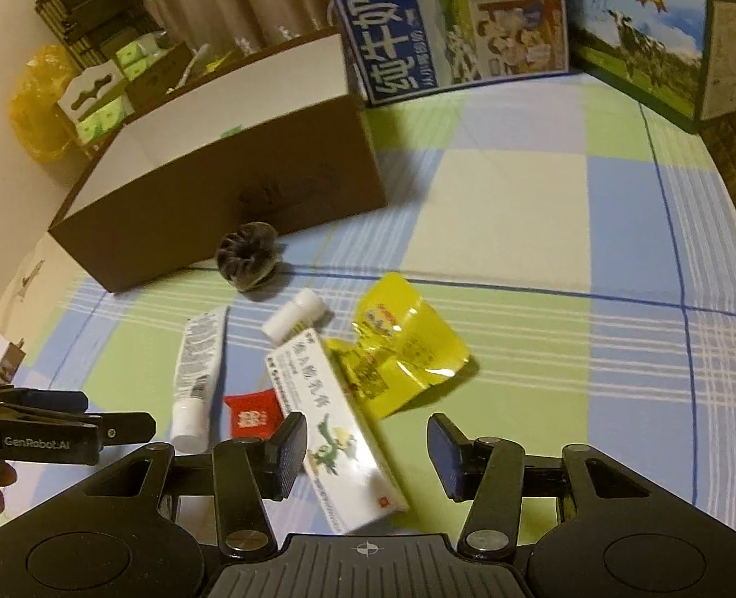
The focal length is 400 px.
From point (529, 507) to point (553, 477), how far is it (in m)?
0.124

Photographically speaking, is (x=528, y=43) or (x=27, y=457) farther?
(x=528, y=43)

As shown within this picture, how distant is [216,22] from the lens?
56.53 inches

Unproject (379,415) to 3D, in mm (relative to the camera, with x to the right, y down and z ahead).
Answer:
(7, 73, 251)

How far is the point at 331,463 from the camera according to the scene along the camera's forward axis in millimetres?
208

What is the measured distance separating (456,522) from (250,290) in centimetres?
25.7

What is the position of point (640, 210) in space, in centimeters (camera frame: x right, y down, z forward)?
(23.3, -7.9, 29.0)

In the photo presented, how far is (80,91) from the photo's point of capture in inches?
45.00

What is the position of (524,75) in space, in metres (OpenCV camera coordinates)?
(0.204, -0.296, 0.454)

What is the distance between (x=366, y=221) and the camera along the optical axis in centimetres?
36.6

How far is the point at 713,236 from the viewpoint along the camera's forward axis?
0.253 meters

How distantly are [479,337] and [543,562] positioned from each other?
22.5 cm

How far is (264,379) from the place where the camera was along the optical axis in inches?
11.61

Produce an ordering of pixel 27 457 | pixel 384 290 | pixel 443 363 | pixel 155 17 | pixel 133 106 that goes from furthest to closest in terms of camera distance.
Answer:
pixel 155 17
pixel 133 106
pixel 384 290
pixel 443 363
pixel 27 457

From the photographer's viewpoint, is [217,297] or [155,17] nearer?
[217,297]

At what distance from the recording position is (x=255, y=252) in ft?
1.160

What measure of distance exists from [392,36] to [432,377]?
1.313ft

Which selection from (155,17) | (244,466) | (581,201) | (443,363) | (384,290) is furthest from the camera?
(155,17)

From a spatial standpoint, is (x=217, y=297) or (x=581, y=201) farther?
(x=217, y=297)

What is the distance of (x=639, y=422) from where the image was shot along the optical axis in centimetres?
19.9

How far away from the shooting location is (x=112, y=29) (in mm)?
1335

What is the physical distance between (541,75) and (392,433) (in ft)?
1.592

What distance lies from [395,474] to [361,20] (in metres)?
0.462
